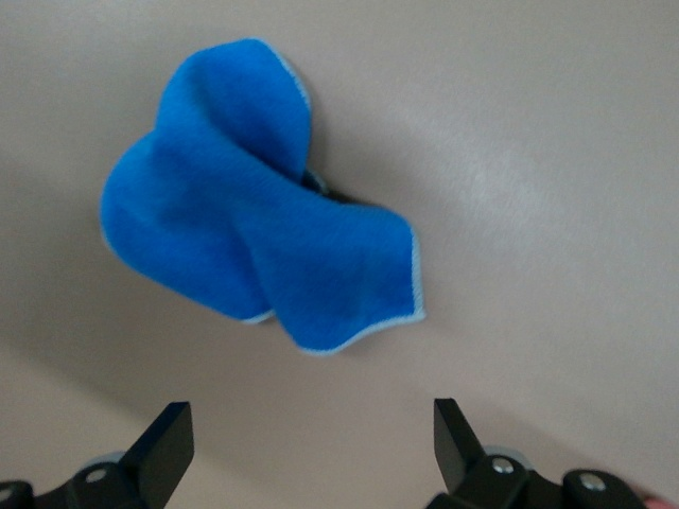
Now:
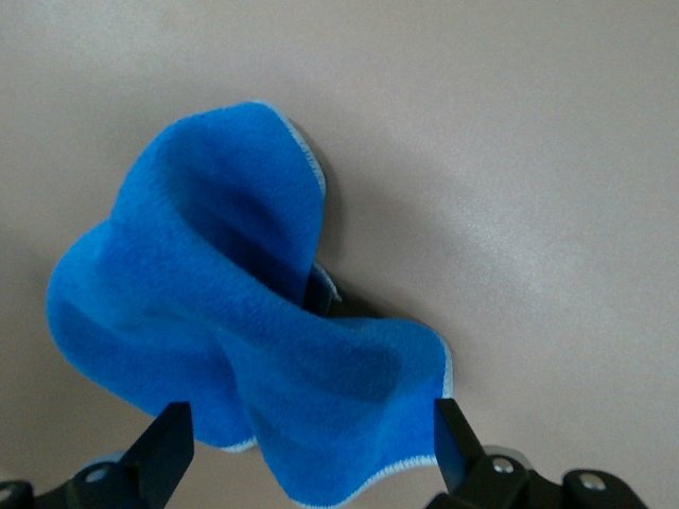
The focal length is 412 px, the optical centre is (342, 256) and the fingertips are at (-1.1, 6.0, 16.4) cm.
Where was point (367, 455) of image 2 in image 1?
[354, 307]
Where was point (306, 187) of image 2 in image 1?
[295, 104]
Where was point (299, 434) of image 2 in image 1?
[301, 285]
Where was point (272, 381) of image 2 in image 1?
[278, 243]
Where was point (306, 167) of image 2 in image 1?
[294, 89]
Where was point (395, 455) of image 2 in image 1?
[377, 316]
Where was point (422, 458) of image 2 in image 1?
[399, 318]
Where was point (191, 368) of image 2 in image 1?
[216, 257]
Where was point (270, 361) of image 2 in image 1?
[275, 225]
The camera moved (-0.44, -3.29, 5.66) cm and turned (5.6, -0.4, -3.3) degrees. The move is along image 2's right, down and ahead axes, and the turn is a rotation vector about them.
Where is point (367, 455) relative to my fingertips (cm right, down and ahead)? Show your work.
In image 1: (354, 307)
Lens distortion: small
Corrected for the turn = (354, 307) rotated by (-5.6, 0.4, 3.3) degrees = (353, 349)
Disparity in y = 349 - 455 = -106 px
Pixels from centre = 349 - 256 = 93 px
Depth = (focal length · move down - pixels from centre · move ahead) / disparity = (412 · (-3.29) - 93 · 5.66) / (-106) = (-1355.48 - 526.38) / (-106) = -1881.86 / (-106) = 17.8 cm
Right of the camera = (x - centre x) · depth / focal length = (367 - 342) · 17.8 / 412 = 1.1 cm
Down from the camera = (y - centre y) · depth / focal length = (455 - 256) · 17.8 / 412 = 8.6 cm
Offset = (right, down, depth) - fingertips = (1.1, 8.6, 17.8) - (-1.1, 6.0, 16.4) = (2.2, 2.6, 1.4) cm
Between the fingers? no
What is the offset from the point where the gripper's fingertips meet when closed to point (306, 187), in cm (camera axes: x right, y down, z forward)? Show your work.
In image 1: (295, 104)
Lens distortion: small
Corrected for the turn = (295, 104) rotated by (-5.6, 0.4, 3.3) degrees = (307, 146)
Disparity in y = 146 - 187 = -41 px
Pixels from centre = 146 - 256 = -110 px
Depth = (focal length · move down - pixels from centre · move ahead) / disparity = (412 · (-3.29) - (-110) · 5.66) / (-41) = (-1355.48 - (-622.6)) / (-41) = -732.88 / (-41) = 17.9 cm
Right of the camera = (x - centre x) · depth / focal length = (306 - 342) · 17.9 / 412 = -1.6 cm
Down from the camera = (y - centre y) · depth / focal length = (187 - 256) · 17.9 / 412 = -3.0 cm
Offset = (right, down, depth) - fingertips = (-1.6, -3.0, 17.9) - (-1.1, 6.0, 16.4) = (-0.5, -9.0, 1.5) cm
Between the fingers? no
